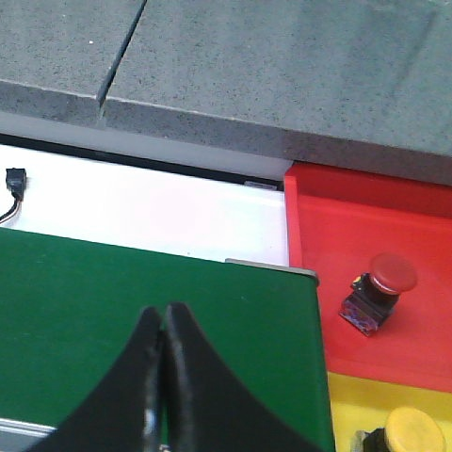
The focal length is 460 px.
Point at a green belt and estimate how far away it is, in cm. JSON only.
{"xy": [53, 301], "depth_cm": 34.8}
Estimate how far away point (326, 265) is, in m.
0.48
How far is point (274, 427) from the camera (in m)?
0.07
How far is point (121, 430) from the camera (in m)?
0.06
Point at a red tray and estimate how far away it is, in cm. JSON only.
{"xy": [391, 227], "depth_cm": 52.6}
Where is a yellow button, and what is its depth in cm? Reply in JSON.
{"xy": [411, 434], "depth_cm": 29.7}
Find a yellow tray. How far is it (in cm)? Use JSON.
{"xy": [348, 414], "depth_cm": 37.6}
